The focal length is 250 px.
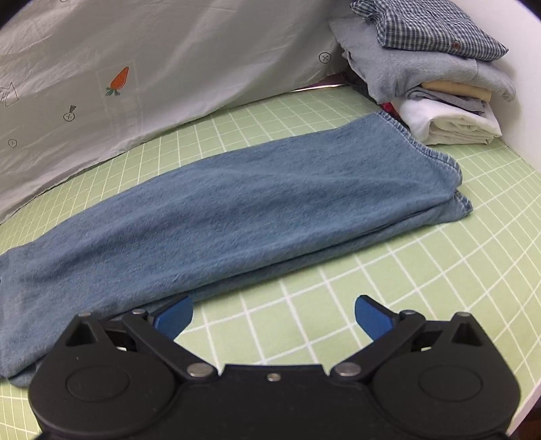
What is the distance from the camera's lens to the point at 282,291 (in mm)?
217

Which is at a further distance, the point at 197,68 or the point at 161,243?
the point at 197,68

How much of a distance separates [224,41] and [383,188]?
0.384 metres

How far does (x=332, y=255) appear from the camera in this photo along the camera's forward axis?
226mm

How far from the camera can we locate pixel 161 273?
0.224 metres

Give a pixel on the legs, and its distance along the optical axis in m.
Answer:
[235,209], 0.256 m

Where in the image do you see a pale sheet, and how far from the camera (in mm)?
(168,60), 352 mm

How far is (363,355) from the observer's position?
6.1cm

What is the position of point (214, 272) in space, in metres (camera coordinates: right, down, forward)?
(-0.050, 0.031, 0.198)

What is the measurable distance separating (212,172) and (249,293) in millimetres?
159

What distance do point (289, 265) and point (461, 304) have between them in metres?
0.170

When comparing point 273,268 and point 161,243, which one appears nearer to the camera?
point 273,268

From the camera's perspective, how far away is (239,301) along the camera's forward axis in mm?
214

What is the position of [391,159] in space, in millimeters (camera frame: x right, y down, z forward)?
(156, -101, 306)

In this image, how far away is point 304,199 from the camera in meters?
0.259

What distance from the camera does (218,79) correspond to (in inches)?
16.51

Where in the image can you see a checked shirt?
(429, 30)

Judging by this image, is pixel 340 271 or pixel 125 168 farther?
pixel 125 168

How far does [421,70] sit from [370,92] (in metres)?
0.095

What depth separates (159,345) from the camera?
0.211 feet
